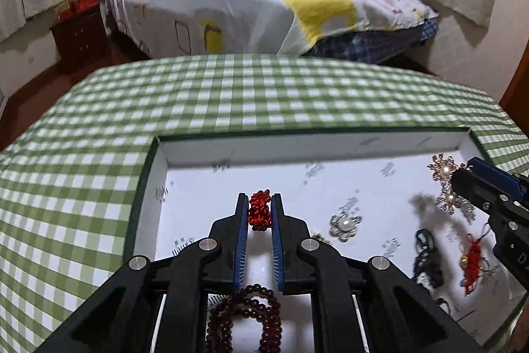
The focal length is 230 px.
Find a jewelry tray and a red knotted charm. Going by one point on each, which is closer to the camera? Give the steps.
Jewelry tray: pixel (371, 175), depth ≈ 18.2 cm
Red knotted charm: pixel (258, 217), depth ≈ 11.6 cm
Compare the depths: 11.6 < 18.2
Answer: red knotted charm
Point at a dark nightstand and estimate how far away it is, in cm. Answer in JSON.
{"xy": [80, 37], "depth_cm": 123.5}
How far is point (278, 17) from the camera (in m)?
0.350
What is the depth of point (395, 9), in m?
0.699
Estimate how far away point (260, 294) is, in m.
0.118
